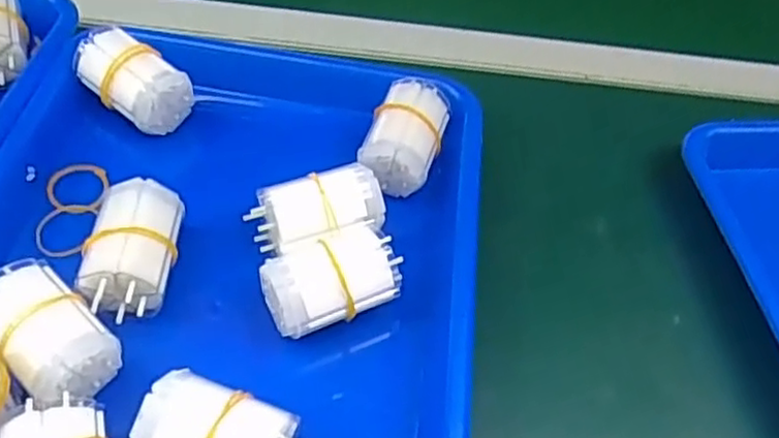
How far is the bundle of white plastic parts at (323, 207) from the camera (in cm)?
36.4
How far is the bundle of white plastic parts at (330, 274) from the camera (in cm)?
34.1
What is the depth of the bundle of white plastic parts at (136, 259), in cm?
34.0
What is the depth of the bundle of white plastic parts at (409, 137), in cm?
40.9
